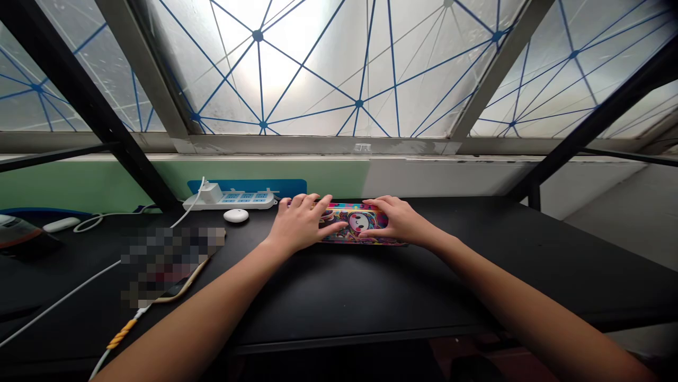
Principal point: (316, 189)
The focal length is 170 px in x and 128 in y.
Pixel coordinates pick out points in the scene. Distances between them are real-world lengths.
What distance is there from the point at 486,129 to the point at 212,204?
94.0 cm

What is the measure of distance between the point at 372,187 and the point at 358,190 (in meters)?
0.047

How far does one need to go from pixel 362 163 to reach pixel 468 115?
363 millimetres

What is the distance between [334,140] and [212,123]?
1.124 feet

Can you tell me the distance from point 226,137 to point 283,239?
16.60 inches

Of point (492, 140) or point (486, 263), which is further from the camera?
point (492, 140)

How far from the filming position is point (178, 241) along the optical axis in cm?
43.6

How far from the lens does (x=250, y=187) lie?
0.518 metres

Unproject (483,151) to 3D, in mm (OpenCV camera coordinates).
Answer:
(609, -183, 610)

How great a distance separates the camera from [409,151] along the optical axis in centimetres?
54.7

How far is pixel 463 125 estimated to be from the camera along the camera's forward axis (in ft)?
1.669

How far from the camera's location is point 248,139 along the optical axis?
488mm

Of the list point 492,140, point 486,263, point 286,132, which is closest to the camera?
point 486,263

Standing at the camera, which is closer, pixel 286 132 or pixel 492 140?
pixel 286 132

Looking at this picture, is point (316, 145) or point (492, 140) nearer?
point (316, 145)

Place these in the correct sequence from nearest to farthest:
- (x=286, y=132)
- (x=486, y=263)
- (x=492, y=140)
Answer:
(x=486, y=263)
(x=286, y=132)
(x=492, y=140)

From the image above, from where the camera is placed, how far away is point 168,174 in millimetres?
459

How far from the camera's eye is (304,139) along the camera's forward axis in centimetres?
50.1

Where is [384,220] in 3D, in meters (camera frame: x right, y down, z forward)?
(0.139, 0.085, 0.344)

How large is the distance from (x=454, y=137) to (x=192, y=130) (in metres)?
0.783

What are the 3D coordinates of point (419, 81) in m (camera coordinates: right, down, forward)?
(0.262, -0.366, 0.426)

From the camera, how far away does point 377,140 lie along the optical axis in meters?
0.523

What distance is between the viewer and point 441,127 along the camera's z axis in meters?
0.514
